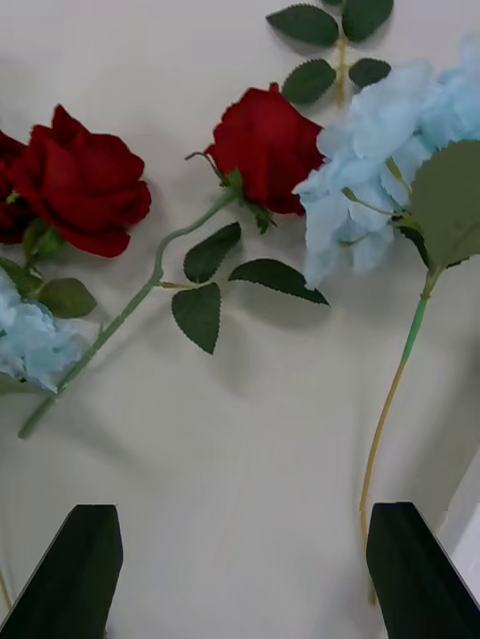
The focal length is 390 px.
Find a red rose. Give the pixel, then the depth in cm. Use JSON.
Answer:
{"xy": [264, 151], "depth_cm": 23.2}

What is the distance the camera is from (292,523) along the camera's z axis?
0.262 metres

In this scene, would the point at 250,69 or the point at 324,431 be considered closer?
the point at 324,431

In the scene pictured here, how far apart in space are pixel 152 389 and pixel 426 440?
0.190 meters

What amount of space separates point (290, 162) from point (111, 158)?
117 millimetres

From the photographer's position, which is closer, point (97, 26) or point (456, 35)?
point (456, 35)

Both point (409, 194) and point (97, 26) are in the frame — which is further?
point (97, 26)

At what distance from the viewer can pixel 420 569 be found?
0.087 metres

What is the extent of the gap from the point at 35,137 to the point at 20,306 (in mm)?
114

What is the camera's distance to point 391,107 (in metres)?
0.187

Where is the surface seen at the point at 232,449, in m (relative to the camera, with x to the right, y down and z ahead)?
(-0.002, 0.090, 0.275)

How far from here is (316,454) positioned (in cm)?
26.4

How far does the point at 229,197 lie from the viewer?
27.7 cm

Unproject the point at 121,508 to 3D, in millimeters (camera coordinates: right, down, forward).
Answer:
(-83, 137, 284)

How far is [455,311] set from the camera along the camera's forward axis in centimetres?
25.8

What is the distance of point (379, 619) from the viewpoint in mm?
246

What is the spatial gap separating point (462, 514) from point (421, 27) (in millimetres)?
330

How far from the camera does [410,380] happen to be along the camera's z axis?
25.9 cm
